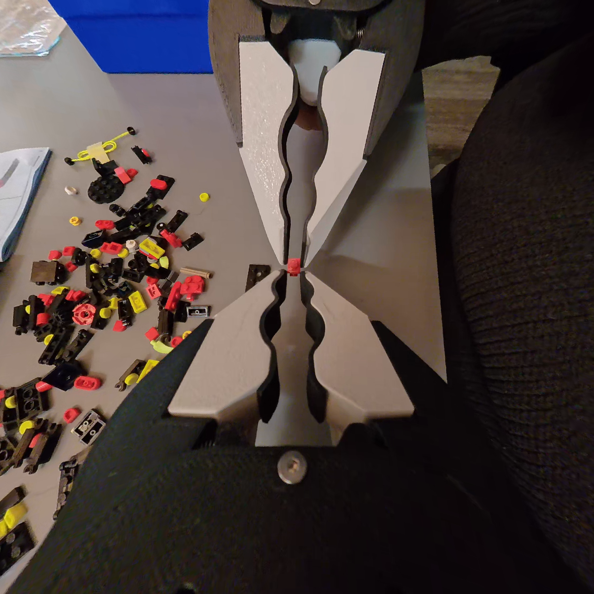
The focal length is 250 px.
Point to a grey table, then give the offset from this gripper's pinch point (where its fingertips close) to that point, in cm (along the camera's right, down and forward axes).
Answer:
(180,106), offset (-12.9, -19.6, 12.2)

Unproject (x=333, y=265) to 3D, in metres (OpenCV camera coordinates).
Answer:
(0.028, -0.024, 0.196)

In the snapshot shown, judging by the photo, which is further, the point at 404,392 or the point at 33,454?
the point at 33,454

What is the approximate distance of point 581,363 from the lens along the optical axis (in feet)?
0.341

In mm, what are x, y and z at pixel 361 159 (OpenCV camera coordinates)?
(32, -67, 122)

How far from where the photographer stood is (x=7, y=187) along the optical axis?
0.239 meters

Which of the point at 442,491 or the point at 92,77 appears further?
the point at 92,77

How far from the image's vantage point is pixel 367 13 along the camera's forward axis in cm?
10.2

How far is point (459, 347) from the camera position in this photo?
16.8 centimetres

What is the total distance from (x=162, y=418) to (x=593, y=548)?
0.188 metres

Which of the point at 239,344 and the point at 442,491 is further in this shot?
the point at 239,344

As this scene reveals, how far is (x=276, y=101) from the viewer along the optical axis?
0.116 m

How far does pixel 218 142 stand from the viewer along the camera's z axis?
25.1 centimetres

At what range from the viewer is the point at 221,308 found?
0.188 m

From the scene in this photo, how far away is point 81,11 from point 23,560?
17.58 inches

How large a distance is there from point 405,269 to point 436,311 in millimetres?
38

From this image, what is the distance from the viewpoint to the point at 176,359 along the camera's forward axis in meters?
0.079

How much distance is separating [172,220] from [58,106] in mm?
234
